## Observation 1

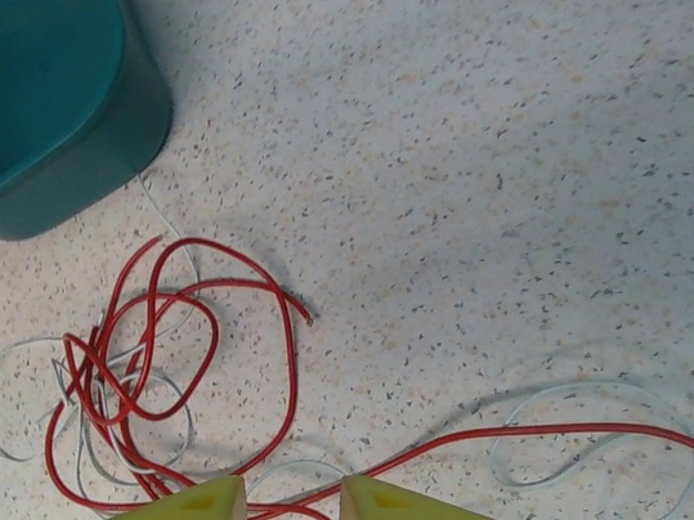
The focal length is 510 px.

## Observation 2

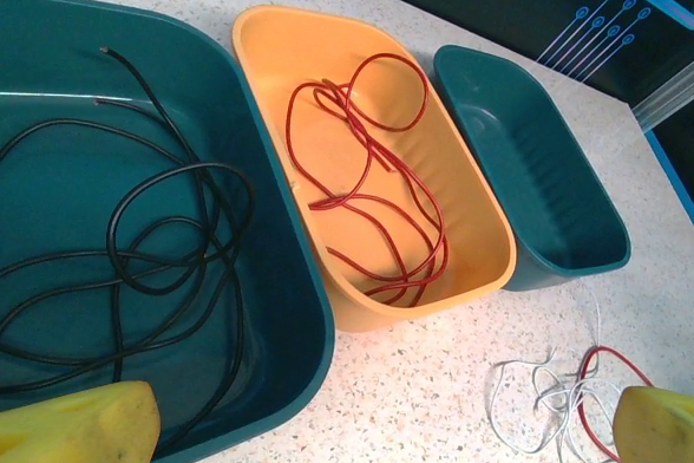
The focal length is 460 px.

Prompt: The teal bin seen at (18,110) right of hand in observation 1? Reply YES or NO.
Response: NO

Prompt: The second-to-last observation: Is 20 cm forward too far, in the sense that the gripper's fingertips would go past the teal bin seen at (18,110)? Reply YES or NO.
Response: NO

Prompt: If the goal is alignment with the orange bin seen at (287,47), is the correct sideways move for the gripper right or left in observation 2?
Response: left

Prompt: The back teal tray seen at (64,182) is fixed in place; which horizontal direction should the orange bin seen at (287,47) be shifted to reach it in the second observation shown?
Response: left

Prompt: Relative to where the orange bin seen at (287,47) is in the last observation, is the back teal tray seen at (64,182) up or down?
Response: down

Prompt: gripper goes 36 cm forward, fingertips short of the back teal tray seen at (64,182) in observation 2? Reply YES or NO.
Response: NO

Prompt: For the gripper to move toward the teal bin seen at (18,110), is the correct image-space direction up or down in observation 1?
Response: up

